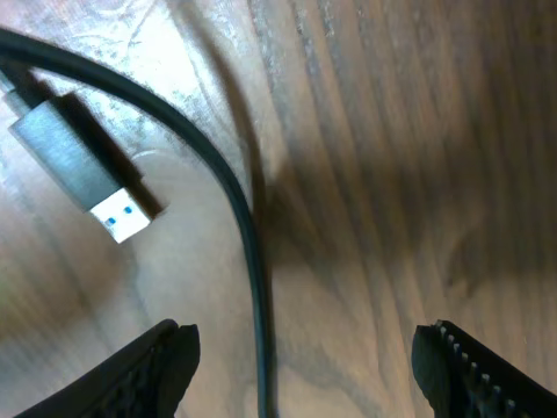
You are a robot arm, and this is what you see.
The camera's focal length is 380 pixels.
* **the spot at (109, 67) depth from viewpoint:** 95 millimeters
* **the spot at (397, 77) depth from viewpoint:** 88 millimeters
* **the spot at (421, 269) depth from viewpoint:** 110 millimeters
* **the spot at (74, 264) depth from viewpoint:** 123 millimeters
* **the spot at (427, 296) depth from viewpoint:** 114 millimeters
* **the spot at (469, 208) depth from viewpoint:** 100 millimeters
